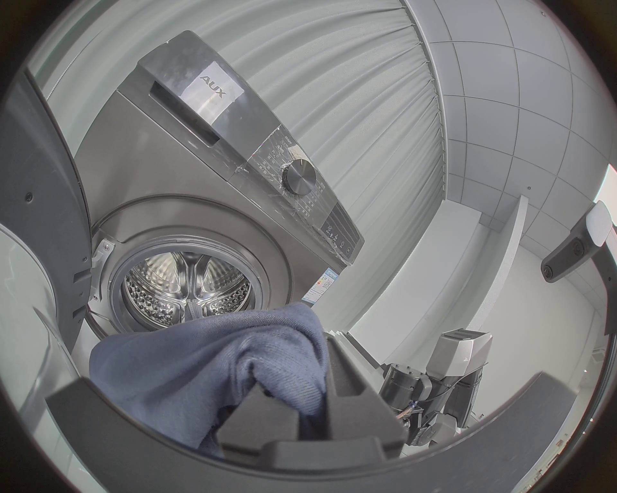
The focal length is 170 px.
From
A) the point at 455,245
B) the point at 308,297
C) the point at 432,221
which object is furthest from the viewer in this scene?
the point at 432,221

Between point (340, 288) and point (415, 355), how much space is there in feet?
5.51

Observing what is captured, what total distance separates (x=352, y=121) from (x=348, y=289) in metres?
1.52

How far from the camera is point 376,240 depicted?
1589 millimetres

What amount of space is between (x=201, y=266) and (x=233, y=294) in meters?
0.18

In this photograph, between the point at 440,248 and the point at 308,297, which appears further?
the point at 440,248

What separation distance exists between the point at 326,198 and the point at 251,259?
0.19 metres

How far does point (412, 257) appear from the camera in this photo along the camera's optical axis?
2.35 m

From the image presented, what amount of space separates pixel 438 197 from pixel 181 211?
3206 millimetres

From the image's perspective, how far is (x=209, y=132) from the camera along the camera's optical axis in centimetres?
17.4

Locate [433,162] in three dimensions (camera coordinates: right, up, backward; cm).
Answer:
(161.0, 106.8, -168.8)

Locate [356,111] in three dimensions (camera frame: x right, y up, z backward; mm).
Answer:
(307, 850, -850)

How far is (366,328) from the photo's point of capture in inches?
88.27

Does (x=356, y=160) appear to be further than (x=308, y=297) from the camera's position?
Yes

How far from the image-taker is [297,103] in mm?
673

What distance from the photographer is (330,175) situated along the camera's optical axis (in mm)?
975

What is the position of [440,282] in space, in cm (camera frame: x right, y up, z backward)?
(192.2, -53.3, -201.0)

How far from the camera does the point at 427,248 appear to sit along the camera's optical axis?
7.503 ft

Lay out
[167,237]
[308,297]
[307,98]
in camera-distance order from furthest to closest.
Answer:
[307,98] → [308,297] → [167,237]

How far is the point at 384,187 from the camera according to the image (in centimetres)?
129.7

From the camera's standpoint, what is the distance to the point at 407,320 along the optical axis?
6.640 ft

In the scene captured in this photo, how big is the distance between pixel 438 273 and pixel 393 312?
893 millimetres

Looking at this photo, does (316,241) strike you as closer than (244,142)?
No
